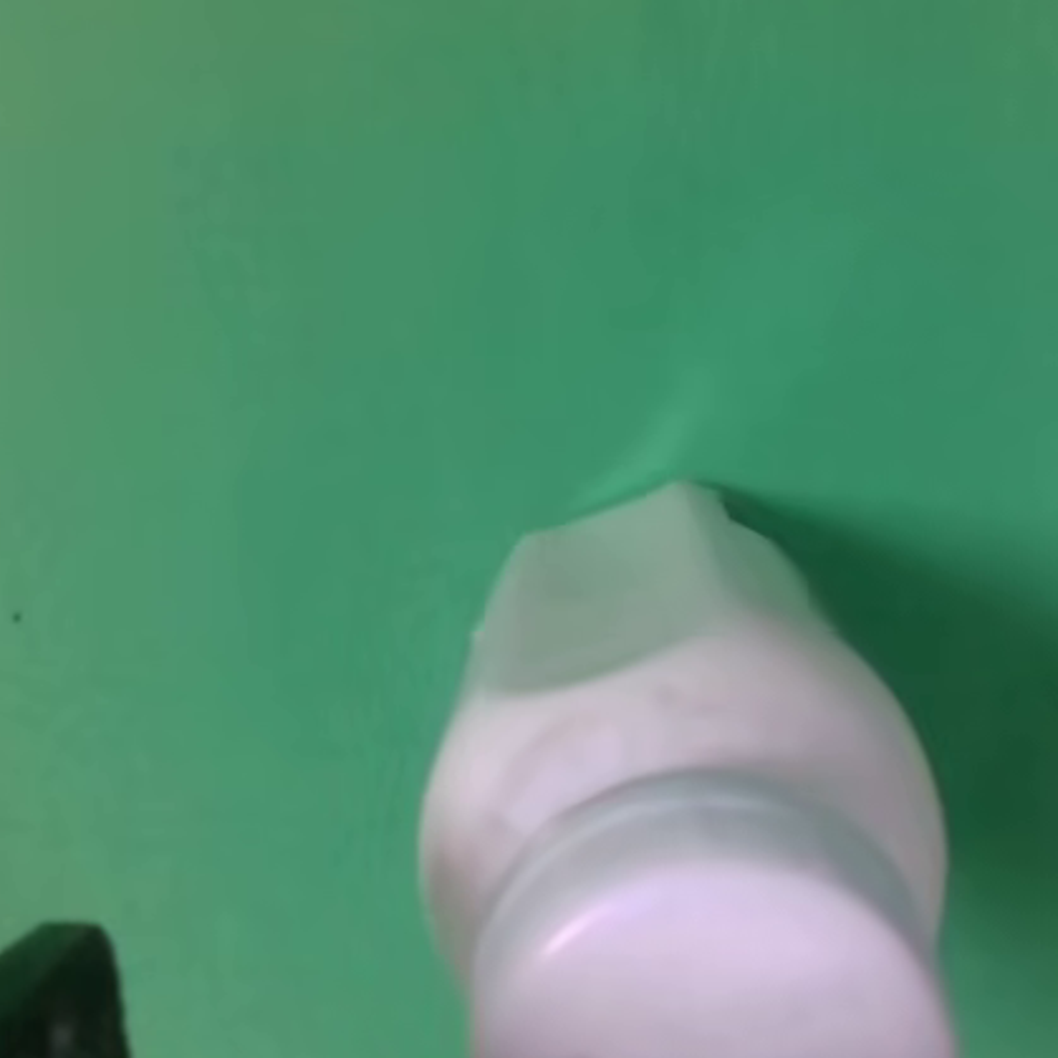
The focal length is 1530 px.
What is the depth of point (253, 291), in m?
0.256
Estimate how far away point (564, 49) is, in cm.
25.0
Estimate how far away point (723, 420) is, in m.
0.263
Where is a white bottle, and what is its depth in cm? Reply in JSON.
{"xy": [683, 824], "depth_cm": 12.4}
